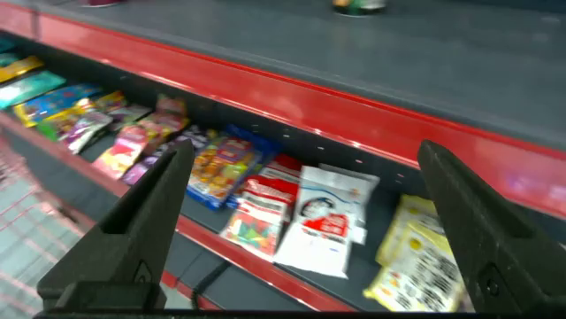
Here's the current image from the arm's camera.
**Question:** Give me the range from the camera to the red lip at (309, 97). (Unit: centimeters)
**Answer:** Depth: 24.9 centimeters.

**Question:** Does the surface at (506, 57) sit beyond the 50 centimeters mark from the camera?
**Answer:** No

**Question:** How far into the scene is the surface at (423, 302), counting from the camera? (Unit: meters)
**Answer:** That's 0.498 meters.

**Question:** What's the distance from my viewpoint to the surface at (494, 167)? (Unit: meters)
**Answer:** Its depth is about 0.206 meters.

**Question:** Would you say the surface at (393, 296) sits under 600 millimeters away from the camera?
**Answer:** Yes

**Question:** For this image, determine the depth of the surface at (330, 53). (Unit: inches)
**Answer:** Roughly 11.5 inches from the viewpoint.

